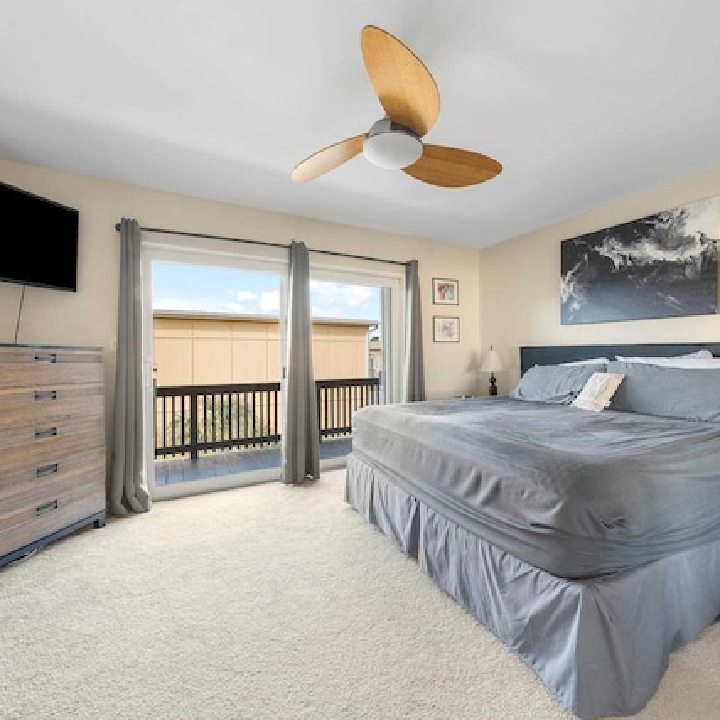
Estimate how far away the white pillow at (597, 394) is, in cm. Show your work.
Edge pixels: (570, 406), (624, 375)
Actual size ≈ 44.3 cm
Apparent size = √((624 − 570)² + (406 − 375)²) = 62 px
Focal length ≈ 380 px
Depth = focal length × actual size ÷ apparent size = 380 × 44.3 ÷ 62 = 271.5 cm
